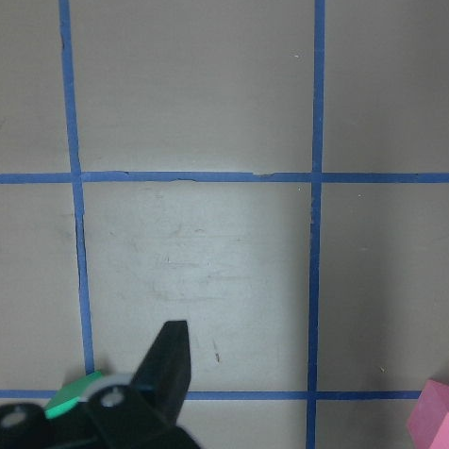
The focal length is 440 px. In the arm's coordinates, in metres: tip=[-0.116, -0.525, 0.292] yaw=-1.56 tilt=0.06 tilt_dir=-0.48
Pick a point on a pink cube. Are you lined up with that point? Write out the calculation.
Pink cube: pixel (444, 421)
Where the gripper would land: (299, 216)
Gap right in the picture ≈ 0.136 m
Gap up in the picture ≈ -0.193 m
Picture right, in the arm's axes = (cos(yaw), sin(yaw)) = (cos(-1.56), sin(-1.56)) = (0.011, -1.000)
Picture up, in the arm's axes = (-sin(yaw), cos(yaw)) = (1.000, 0.011)
Move = gap right × picture right + gap up × picture up = 0.136 × (0.011, -1.000) + (-0.193) × (1.000, 0.011) = (-0.192, -0.138) m
Goal = tip + move = (-0.116, -0.525) + (-0.192, -0.138) = (-0.308, -0.663) m
Length of the move = √((-0.192)² + (-0.138)²) = 0.236 m
Lined up (within 0.02 m)? 0.236 ≥ 0.02, so no
